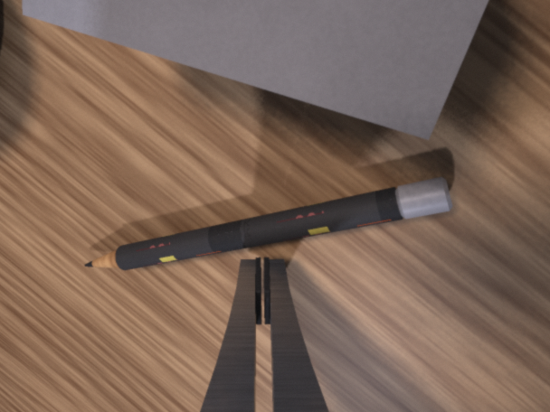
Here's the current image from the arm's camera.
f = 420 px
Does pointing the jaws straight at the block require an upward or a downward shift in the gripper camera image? up
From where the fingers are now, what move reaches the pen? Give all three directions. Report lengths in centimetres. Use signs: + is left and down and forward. [-0.7, -1.9, 0.0]
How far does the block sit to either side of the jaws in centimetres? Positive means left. -0.3
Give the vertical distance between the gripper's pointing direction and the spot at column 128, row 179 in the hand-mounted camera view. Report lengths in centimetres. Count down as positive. -1.9
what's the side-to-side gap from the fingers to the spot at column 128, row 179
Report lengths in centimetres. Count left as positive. 4.7
